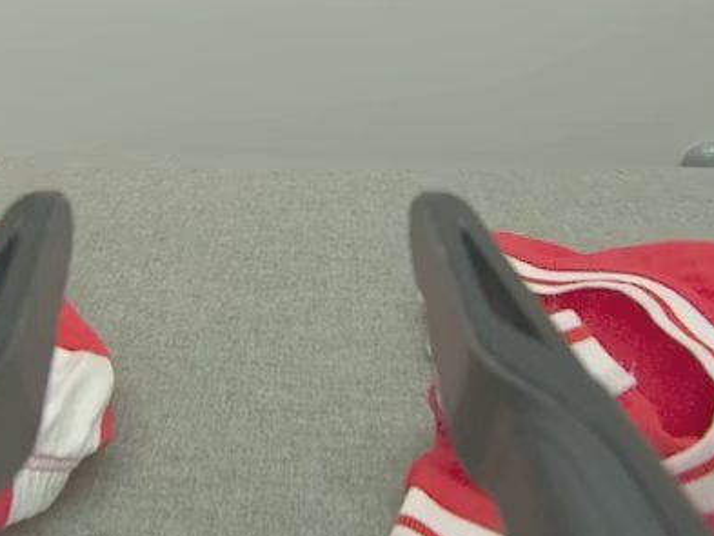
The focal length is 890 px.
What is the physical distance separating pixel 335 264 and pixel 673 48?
45.3 centimetres

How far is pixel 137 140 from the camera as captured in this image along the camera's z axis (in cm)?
74.8

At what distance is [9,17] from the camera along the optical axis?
0.692 metres

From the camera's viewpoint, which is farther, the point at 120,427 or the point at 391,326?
the point at 391,326

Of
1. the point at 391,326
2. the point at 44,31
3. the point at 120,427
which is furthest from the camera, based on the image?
the point at 44,31

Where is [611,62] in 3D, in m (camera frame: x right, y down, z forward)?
(0.196, -0.159, 0.698)

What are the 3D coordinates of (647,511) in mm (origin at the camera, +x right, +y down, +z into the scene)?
(21, 18, 71)

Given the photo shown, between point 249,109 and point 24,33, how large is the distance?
0.197m

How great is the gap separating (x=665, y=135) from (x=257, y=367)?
536mm

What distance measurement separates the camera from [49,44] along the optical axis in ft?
2.310

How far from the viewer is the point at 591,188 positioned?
1.383 ft

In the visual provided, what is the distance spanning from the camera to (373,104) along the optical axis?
72.4 cm

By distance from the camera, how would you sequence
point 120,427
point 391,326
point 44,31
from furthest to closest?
1. point 44,31
2. point 391,326
3. point 120,427

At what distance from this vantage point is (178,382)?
287mm

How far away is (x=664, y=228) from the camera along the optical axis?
384mm

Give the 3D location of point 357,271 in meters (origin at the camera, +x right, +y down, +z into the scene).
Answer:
(0.000, 0.001, 0.345)

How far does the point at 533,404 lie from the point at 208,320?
245mm

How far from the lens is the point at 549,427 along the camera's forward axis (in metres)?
0.078

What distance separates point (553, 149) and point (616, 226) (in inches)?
14.62

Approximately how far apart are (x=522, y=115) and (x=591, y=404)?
2.197ft

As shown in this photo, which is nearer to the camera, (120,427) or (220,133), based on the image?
(120,427)

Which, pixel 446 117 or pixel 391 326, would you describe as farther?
pixel 446 117

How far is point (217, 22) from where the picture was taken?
2.259ft
